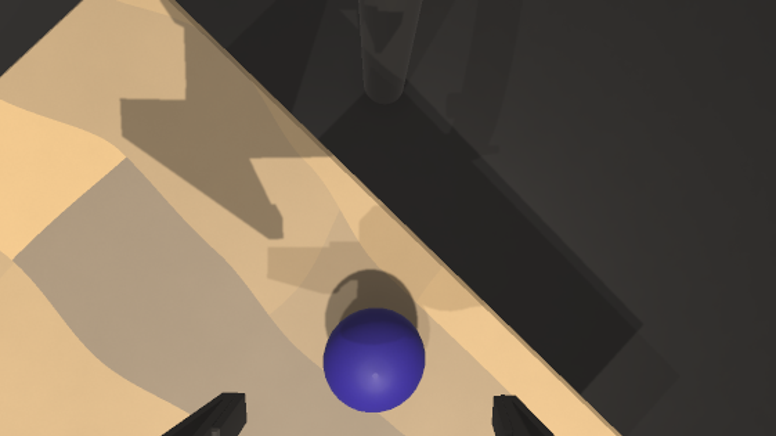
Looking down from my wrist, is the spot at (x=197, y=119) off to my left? yes
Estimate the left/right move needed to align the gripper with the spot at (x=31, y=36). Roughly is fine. 279 mm to the left to line up with the spot at (x=31, y=36).
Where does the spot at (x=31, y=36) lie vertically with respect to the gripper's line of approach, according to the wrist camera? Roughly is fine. Around 151 mm up, I think.
